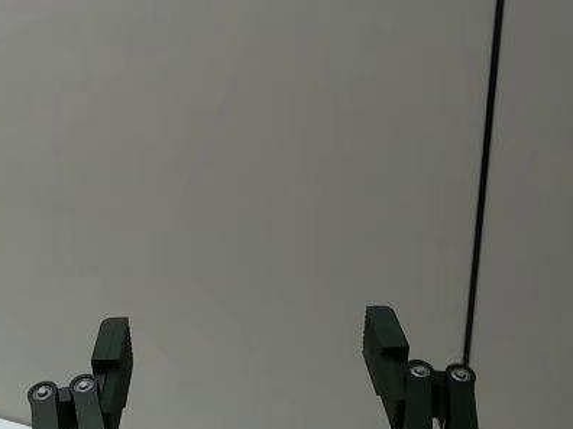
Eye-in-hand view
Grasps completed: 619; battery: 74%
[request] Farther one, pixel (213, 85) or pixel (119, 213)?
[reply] pixel (119, 213)
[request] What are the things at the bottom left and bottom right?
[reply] They are the dark fingers of the gripper, with round metal fasteners at their joints.
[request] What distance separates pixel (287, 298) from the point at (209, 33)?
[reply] ~17.6 cm
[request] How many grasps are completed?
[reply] 619 grasps
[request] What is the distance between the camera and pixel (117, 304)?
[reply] ~42.7 cm
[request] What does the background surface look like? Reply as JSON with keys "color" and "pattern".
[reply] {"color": "grey", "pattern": "plain"}
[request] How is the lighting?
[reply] The lighting is dim and fairly even, without strong glare.
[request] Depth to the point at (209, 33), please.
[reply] ~33.6 cm
